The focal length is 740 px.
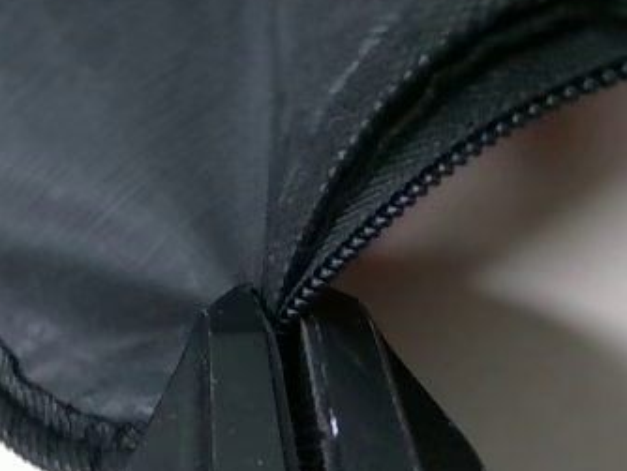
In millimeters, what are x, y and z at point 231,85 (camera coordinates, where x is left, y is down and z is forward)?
(12, -22, 107)

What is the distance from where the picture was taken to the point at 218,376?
72mm

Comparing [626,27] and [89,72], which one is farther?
[89,72]

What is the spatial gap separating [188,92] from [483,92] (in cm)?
4.8

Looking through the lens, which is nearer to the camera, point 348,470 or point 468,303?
point 348,470

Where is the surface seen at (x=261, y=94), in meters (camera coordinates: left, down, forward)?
(0.007, -0.019, 0.103)

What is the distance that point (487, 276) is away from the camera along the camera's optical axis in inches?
3.71

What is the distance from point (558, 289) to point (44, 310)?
7.0cm

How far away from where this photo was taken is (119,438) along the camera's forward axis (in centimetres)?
9.5

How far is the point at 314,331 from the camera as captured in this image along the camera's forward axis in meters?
0.080

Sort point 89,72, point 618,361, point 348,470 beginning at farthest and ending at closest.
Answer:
point 89,72 > point 618,361 > point 348,470

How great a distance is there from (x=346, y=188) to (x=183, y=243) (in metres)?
0.028

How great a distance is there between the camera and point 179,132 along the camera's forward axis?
107 mm

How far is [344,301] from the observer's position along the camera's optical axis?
0.085 meters

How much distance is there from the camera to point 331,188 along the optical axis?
85 mm

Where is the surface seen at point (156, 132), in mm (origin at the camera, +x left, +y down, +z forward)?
(23, -15, 109)

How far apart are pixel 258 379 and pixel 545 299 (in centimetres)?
3.9

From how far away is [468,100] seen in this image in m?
0.079

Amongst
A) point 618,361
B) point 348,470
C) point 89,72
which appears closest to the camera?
point 348,470

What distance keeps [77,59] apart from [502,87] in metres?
0.073

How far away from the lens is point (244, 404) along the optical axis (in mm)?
69

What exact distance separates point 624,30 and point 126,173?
6.6cm
